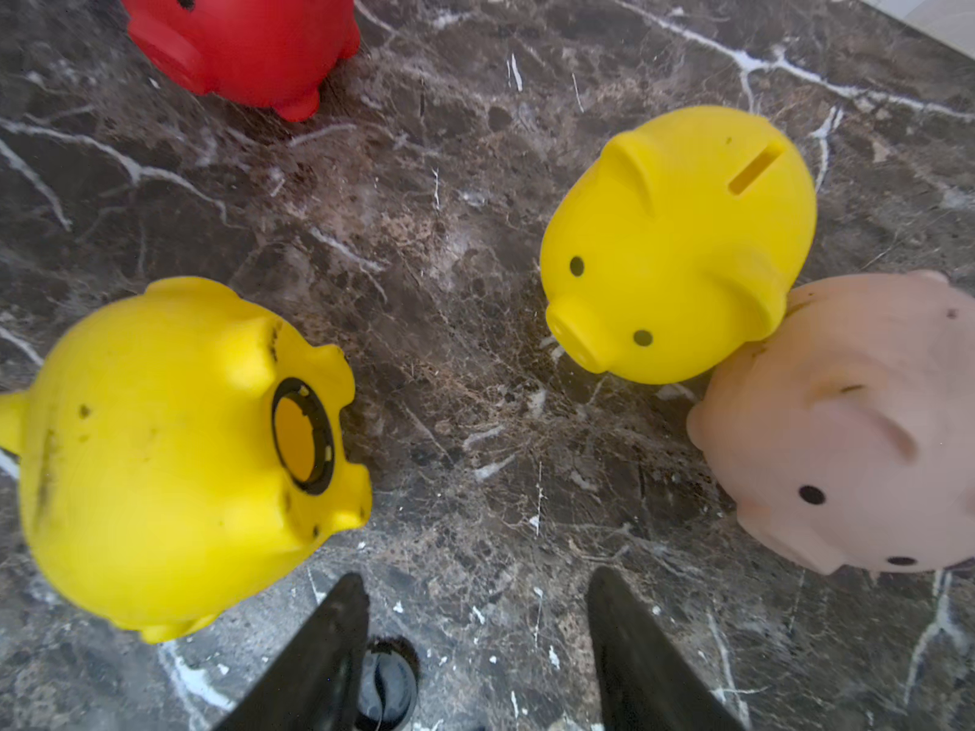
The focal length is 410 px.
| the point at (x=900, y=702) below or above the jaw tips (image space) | below |
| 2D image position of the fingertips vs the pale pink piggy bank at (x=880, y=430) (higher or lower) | lower |
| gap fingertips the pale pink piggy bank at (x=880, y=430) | 14.0 centimeters |
